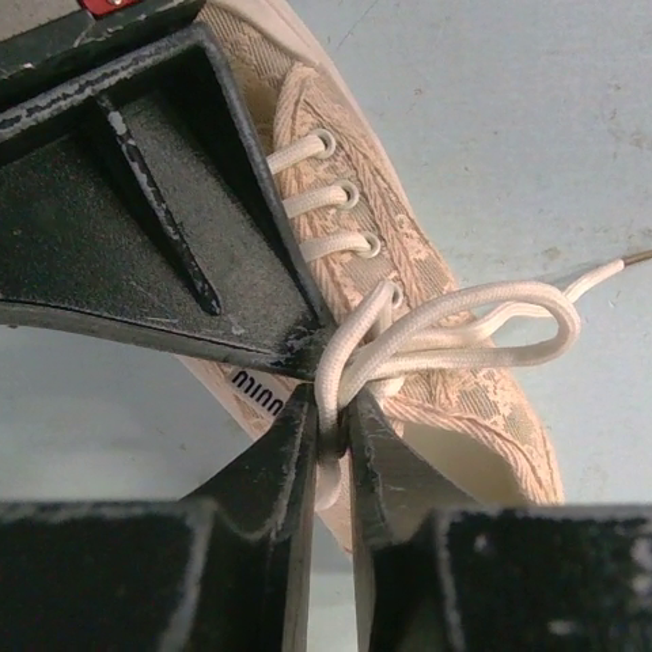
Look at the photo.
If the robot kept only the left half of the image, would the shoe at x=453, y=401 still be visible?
no

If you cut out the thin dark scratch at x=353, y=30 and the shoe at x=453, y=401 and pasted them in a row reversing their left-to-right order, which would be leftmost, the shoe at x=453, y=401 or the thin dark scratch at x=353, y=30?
the shoe

